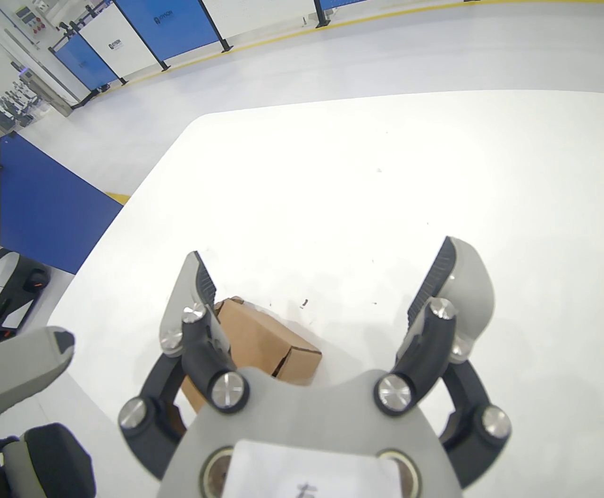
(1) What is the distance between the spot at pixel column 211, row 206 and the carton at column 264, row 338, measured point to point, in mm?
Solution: Around 299 millimeters
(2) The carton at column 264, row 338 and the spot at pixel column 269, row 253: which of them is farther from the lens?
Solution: The spot at pixel column 269, row 253
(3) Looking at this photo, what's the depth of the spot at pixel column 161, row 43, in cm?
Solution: Around 326.5 centimeters
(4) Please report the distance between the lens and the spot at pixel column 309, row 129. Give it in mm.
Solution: Around 423 millimeters
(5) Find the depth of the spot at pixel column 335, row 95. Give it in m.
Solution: Around 1.727 meters
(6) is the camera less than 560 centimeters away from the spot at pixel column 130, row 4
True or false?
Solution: True
